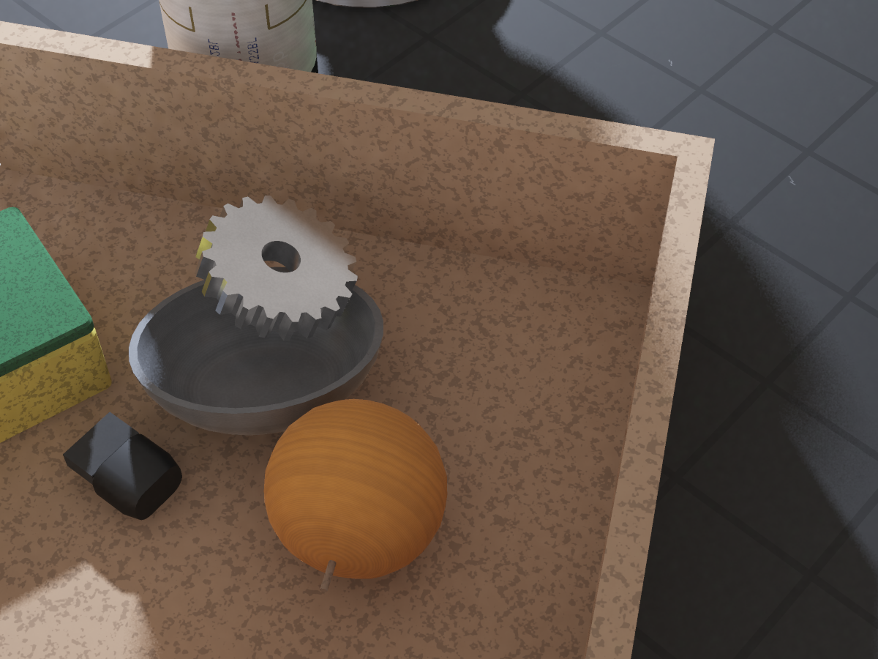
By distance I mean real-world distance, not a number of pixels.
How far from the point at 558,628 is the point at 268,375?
14.1 cm

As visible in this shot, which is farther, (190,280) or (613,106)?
(613,106)

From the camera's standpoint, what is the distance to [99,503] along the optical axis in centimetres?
48.1

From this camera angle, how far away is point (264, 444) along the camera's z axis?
49.6cm

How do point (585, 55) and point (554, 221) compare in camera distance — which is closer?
point (554, 221)

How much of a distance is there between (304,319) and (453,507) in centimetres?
8.5

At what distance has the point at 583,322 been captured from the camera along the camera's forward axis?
53.1 cm

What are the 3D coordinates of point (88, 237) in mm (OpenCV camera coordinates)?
(-142, -37, 557)

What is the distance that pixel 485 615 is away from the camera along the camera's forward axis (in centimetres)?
45.5

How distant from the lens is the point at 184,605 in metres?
0.46

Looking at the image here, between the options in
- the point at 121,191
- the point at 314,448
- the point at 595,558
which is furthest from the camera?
the point at 121,191

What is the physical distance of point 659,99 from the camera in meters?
0.61

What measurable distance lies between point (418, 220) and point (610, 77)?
13.5cm

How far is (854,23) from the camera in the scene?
2.116ft

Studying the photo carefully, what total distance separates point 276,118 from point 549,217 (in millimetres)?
110

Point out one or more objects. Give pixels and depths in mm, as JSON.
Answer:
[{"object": "bowl", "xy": [249, 363], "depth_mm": 512}, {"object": "plug", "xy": [124, 467], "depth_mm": 470}]

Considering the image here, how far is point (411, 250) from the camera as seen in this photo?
554mm

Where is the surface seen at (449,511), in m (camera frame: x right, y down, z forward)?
(0.004, 0.064, 0.480)
